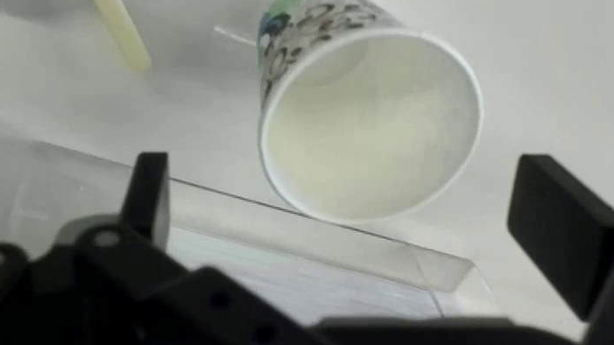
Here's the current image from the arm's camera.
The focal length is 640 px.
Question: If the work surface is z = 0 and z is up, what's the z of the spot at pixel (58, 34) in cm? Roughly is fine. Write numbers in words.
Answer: Zero centimetres

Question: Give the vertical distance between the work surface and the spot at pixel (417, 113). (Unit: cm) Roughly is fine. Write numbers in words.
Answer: Eight centimetres

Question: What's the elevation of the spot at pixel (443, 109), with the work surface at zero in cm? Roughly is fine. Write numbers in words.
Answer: Ten centimetres

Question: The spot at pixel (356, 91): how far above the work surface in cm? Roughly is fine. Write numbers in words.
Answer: Four centimetres

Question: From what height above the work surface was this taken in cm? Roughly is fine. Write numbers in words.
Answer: Thirty-two centimetres

